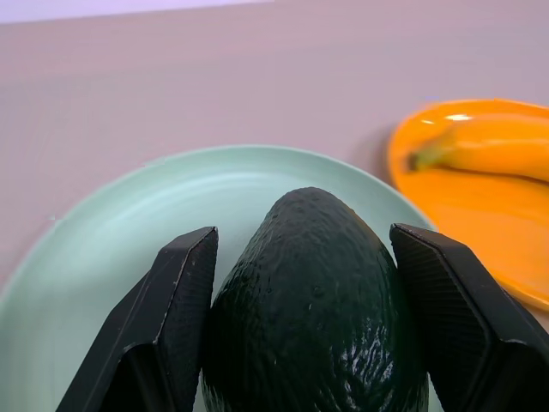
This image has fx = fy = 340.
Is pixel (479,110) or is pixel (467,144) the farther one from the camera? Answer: pixel (479,110)
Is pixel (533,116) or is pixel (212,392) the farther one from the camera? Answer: pixel (533,116)
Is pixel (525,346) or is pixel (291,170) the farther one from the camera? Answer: pixel (291,170)
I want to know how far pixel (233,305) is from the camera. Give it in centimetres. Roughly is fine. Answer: 8 cm
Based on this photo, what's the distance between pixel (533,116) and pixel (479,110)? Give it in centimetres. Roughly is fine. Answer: 4 cm
